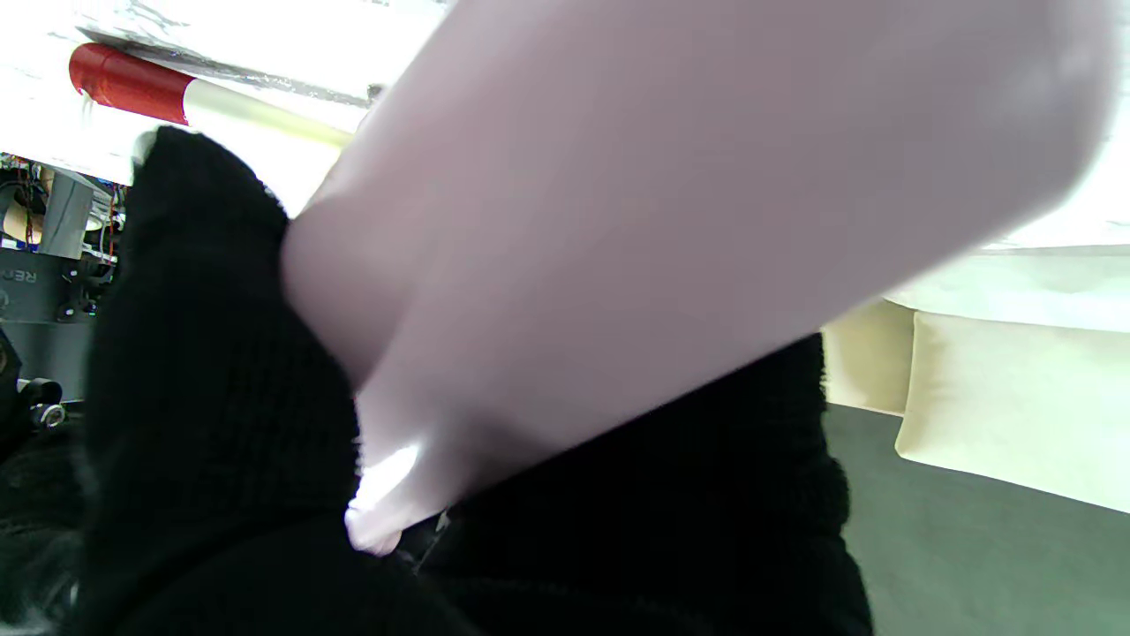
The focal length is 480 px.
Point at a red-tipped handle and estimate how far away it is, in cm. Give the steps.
Position in the image: (131, 85)
Opposite edges: (122, 109), (140, 59)
Size in the image = sqrt((140 - 122)^2 + (109 - 59)^2) = 53 px
Actual size ≈ 3.2 cm
Depth = focal length * actual size / size in the image = 480 * 3.2 / 53 = 29.0 cm
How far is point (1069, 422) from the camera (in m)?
0.394
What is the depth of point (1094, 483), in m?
0.381
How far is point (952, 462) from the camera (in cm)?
45.0
